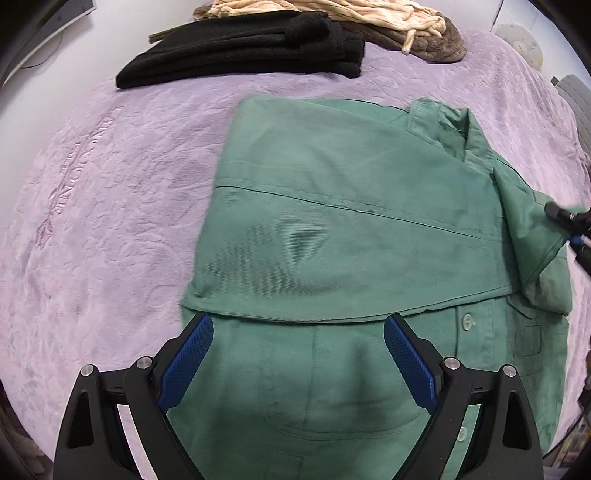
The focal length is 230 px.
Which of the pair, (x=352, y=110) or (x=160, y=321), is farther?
(x=352, y=110)

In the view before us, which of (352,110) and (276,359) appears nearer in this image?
(276,359)

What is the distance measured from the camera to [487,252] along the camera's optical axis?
0.184 metres

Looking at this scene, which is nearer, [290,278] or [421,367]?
[421,367]

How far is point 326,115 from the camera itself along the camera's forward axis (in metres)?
0.203

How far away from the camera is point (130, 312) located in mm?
150

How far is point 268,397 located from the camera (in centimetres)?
13.2

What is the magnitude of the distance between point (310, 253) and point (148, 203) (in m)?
0.159

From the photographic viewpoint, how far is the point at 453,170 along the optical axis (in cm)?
21.1

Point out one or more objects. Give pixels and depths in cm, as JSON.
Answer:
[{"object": "green shirt", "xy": [351, 236], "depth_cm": 17.6}, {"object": "purple bedspread", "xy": [110, 206], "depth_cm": 18.0}]

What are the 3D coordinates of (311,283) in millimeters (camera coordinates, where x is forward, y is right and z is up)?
(161, 10, -24)

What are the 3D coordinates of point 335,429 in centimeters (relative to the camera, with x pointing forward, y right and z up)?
(12.4, 2.8, -12.8)

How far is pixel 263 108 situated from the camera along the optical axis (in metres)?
0.196

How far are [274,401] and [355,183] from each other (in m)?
0.184

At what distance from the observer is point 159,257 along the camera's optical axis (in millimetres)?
167

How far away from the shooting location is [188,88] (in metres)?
0.250

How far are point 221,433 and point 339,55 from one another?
0.443m

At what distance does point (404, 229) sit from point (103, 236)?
0.290 metres
